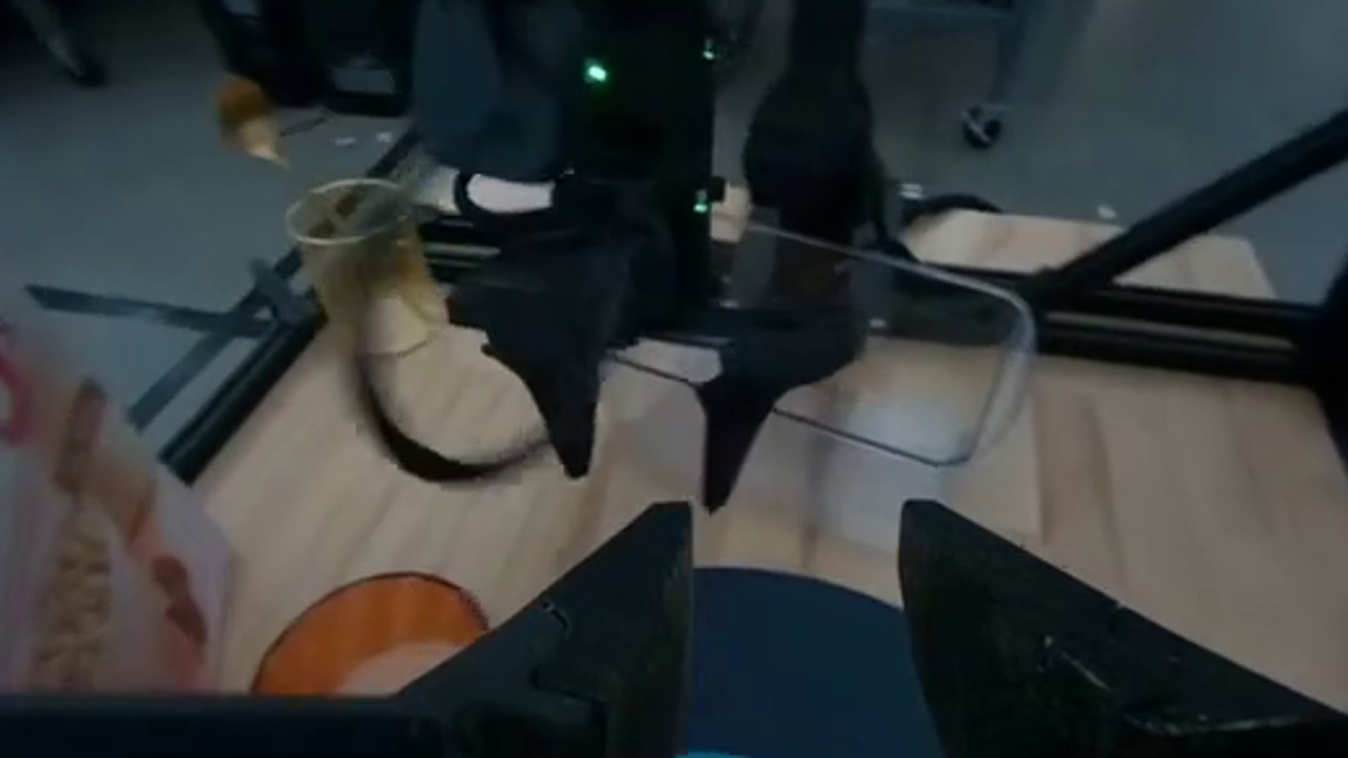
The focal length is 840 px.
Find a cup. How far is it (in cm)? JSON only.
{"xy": [351, 214], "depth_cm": 59.2}
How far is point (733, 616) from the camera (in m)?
0.462
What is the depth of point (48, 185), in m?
2.492
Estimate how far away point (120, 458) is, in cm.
39.9
